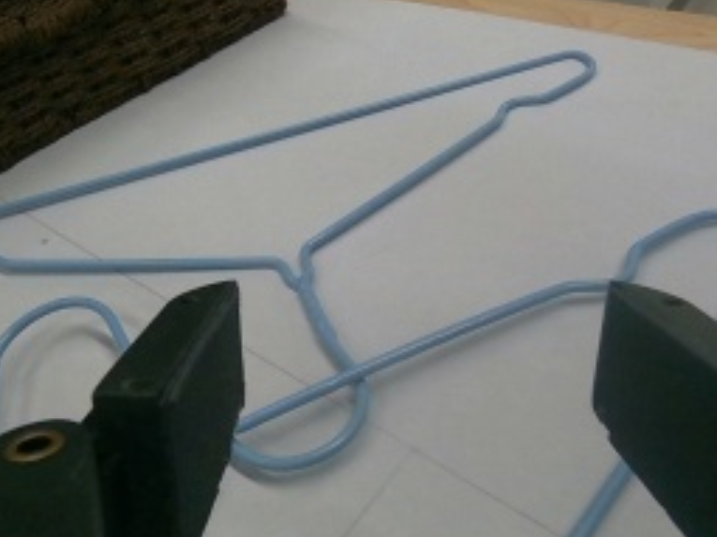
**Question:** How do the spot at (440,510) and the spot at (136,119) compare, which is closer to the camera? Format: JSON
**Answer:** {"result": "spot at (440,510)"}

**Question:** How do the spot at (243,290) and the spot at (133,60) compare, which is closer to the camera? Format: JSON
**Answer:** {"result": "spot at (243,290)"}

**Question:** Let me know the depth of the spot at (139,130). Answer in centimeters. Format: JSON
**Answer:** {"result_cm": 35.5}

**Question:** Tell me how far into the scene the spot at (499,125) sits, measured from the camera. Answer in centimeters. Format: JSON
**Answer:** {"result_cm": 31.1}

